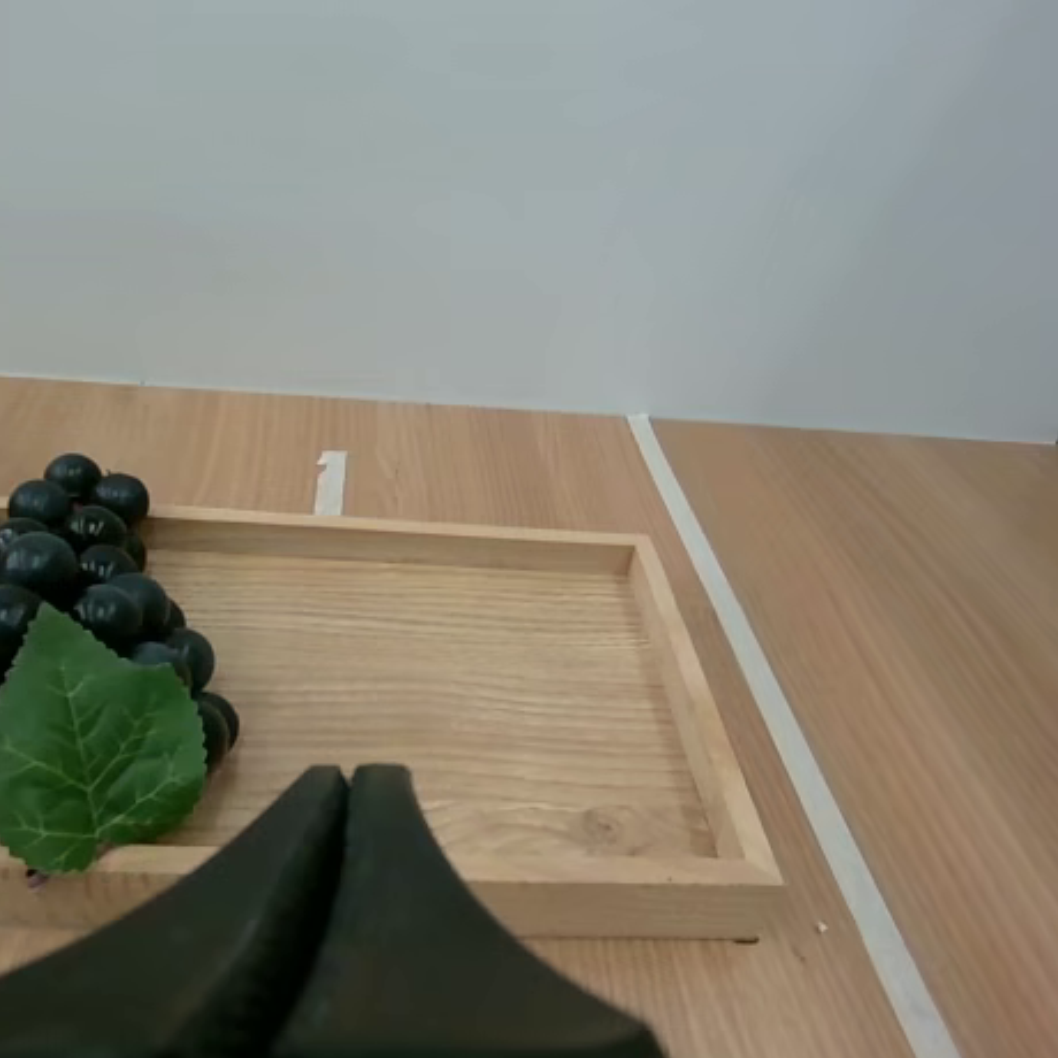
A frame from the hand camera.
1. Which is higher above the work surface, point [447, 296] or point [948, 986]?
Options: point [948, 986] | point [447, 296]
point [447, 296]
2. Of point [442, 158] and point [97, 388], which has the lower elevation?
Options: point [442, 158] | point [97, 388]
point [97, 388]
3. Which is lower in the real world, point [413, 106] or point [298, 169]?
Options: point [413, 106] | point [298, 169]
point [298, 169]
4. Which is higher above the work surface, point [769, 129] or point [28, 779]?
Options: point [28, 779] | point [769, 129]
point [769, 129]
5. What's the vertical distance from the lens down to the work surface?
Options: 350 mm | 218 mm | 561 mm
218 mm
